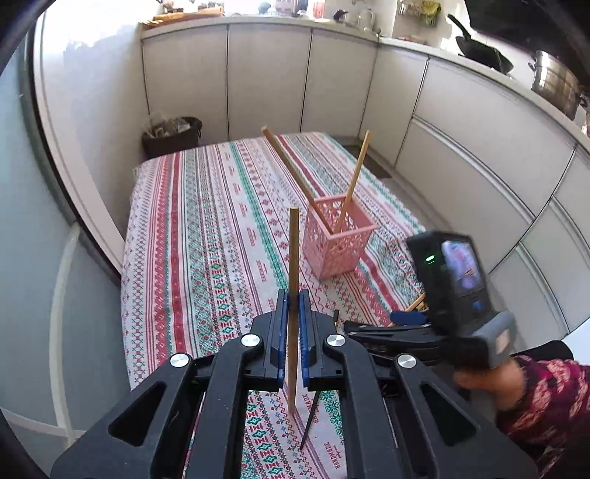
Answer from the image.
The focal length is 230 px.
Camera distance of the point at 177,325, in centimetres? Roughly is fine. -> 26 centimetres
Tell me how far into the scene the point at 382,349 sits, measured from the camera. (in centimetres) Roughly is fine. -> 15 centimetres
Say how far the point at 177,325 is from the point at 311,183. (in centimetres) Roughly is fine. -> 40 centimetres
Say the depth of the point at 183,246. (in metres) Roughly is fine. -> 0.35 metres
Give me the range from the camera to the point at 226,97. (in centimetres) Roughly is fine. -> 90 centimetres
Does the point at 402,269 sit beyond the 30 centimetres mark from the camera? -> yes
